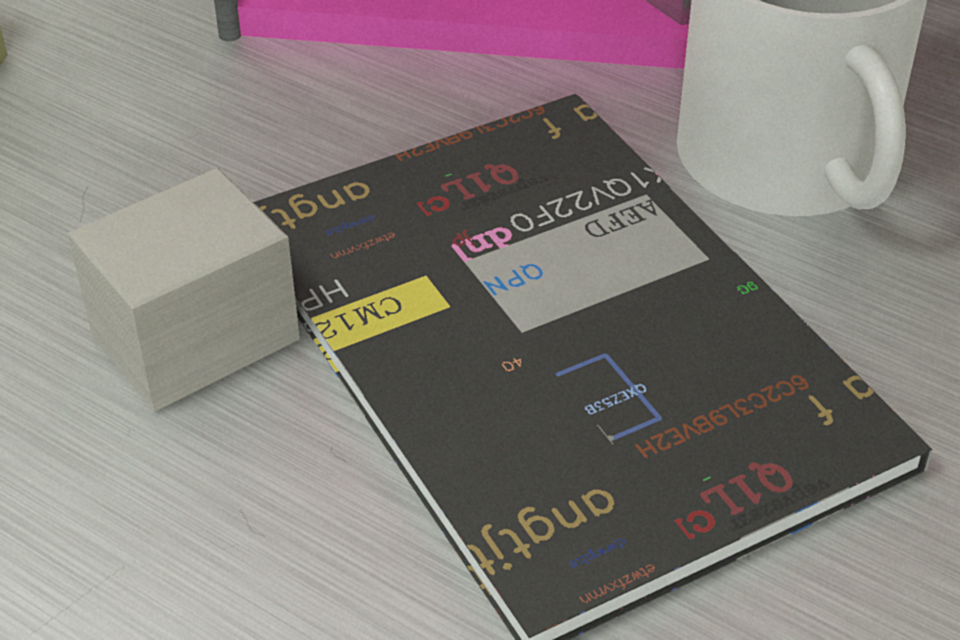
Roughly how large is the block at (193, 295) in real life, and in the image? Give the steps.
Real size ~ 6.6 cm
Endpoints: (151, 197), (228, 374)
Size in pixels = sqrt((228 - 151)**2 + (374 - 197)**2) = 193 px
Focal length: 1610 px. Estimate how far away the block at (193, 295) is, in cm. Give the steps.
Distance from the camera = focal length * real size / size in pixels = 1610 * 6.6 / 193 = 55.1 cm
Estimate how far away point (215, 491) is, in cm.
52.0
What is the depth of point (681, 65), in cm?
68.7
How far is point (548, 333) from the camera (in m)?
0.556
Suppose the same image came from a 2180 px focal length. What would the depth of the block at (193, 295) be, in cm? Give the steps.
Distance from the camera = focal length * real size / size in pixels = 2180 * 6.6 / 193 = 74.5 cm
